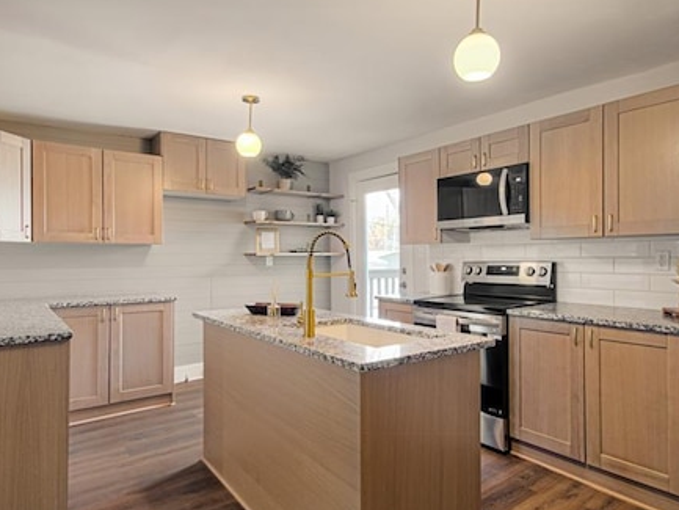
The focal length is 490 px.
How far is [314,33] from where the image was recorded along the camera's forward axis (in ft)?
7.98

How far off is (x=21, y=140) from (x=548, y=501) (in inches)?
167

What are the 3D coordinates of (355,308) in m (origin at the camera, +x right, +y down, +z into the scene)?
(0.18, 0.59, 5.36)

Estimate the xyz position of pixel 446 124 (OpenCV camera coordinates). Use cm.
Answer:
(91, -111, 410)

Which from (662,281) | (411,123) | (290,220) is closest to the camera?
(662,281)

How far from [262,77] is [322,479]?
7.66ft

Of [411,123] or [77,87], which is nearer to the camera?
[77,87]

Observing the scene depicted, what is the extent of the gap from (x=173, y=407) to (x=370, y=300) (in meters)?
2.21

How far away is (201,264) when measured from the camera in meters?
4.96

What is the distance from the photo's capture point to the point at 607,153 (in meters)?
2.78

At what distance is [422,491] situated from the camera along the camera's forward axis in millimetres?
1780

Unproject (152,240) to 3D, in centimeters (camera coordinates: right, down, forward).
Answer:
(-163, -12, 438)

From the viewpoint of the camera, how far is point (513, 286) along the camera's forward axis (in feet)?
11.9

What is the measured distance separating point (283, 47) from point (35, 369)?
1917 millimetres

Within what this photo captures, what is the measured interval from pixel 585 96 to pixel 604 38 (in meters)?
0.80

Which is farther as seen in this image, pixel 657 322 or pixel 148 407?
pixel 148 407

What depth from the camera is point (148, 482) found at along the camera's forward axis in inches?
110

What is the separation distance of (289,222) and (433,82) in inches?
97.0

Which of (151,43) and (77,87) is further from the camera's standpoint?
(77,87)

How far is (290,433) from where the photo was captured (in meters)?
2.04

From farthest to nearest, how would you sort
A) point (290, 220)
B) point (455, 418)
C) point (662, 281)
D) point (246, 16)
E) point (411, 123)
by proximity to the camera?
point (290, 220), point (411, 123), point (662, 281), point (246, 16), point (455, 418)

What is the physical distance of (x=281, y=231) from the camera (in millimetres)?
5435

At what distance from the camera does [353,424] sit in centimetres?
164
